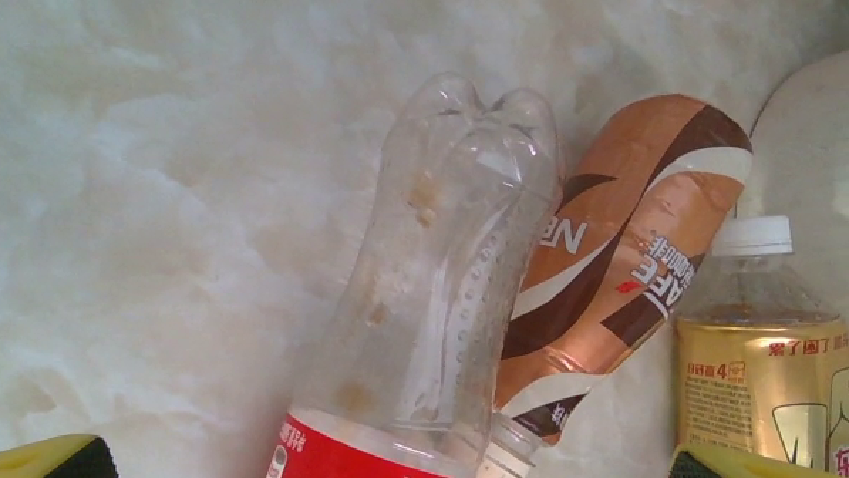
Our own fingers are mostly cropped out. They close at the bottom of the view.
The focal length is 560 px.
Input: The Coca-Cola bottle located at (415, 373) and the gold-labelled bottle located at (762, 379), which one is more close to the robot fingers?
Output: Coca-Cola bottle
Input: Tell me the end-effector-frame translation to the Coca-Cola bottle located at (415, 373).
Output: Right by 0.3 inches, down by 0.9 inches, forward by 2.2 inches
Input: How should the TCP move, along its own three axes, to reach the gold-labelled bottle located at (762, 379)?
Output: Right by 6.1 inches, down by 2.8 inches, forward by 4.6 inches
